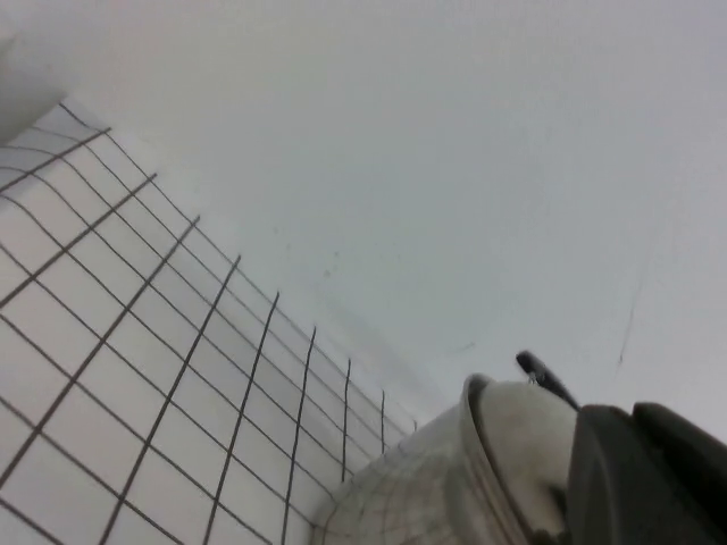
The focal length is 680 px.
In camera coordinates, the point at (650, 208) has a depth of 23 in.
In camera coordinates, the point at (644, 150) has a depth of 22 in.
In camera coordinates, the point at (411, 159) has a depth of 22 in.
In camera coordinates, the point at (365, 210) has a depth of 22 in.
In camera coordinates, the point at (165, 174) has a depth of 21 in.
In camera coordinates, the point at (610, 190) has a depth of 22 in.
